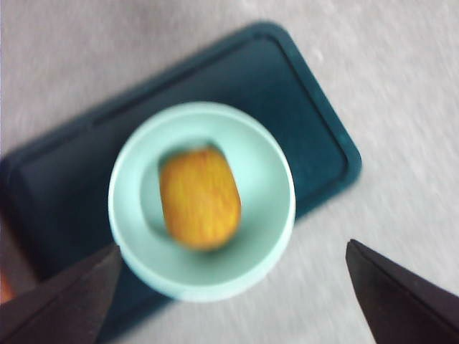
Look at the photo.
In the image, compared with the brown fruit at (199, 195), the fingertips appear lower.
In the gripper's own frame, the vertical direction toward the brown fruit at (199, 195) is down.
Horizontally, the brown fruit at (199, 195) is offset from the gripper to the left.
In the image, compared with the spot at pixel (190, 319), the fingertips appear higher.
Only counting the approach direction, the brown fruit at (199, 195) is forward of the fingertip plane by 9.9 cm.
